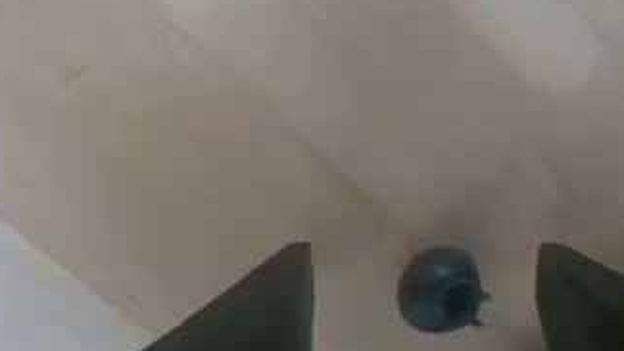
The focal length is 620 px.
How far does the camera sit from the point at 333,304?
108 mm

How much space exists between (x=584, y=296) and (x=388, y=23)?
0.163 ft

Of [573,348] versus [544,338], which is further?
[544,338]

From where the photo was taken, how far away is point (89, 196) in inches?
4.19

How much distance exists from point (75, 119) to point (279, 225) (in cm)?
3.6

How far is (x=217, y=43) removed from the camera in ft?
0.33

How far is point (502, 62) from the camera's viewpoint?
97 mm

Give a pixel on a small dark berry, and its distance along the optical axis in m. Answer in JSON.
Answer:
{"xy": [438, 292], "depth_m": 0.103}

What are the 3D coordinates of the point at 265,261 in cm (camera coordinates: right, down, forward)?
(-0.7, 1.4, 10.3)

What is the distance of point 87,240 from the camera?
10.8 centimetres

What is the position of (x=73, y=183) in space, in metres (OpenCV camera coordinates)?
(-0.038, 0.001, 0.106)

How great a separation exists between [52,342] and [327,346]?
4.8 centimetres

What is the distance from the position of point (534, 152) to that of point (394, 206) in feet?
0.08

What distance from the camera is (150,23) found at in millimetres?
99

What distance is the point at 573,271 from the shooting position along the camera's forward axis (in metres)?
0.09

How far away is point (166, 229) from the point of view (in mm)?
107
